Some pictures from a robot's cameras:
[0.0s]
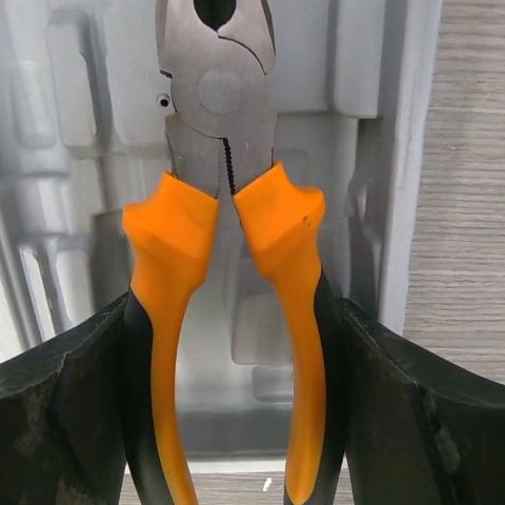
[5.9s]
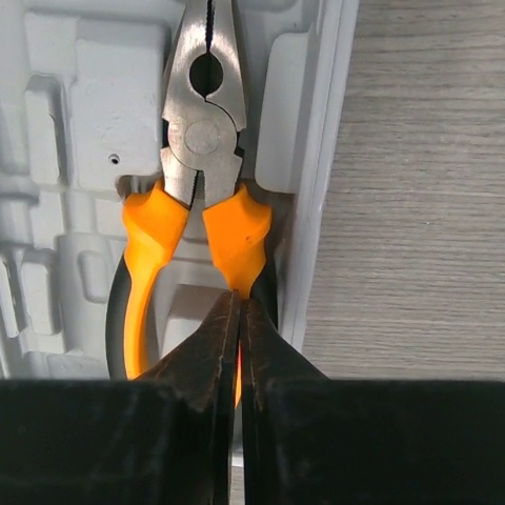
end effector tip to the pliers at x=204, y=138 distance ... 5 centimetres
